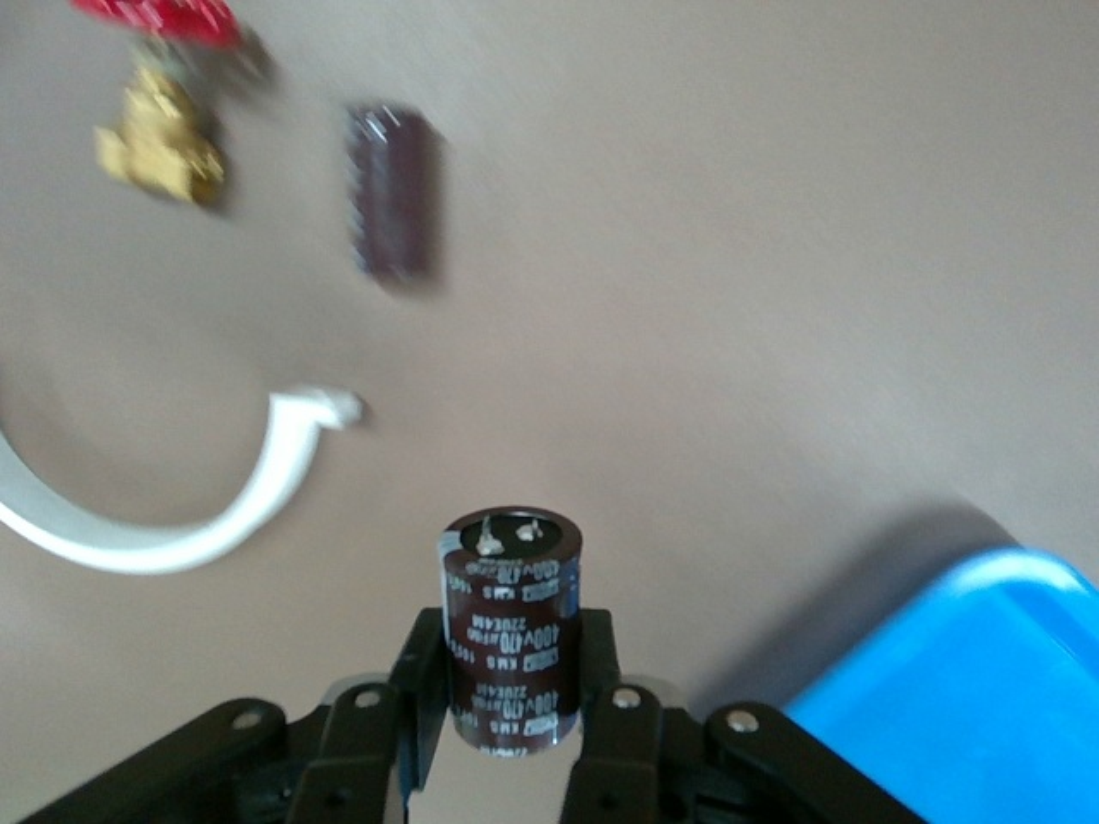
To help someone find the dark cylindrical capacitor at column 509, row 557, should I tell them to look right of the white curved bracket in the image?
=> yes
A point further along the ray from the dark cylindrical capacitor past the white curved bracket lies on which side of the white curved bracket, left or right?
=> left
Is it correct to say that the white curved bracket sits farther from the camera than the dark cylindrical capacitor?
=> yes
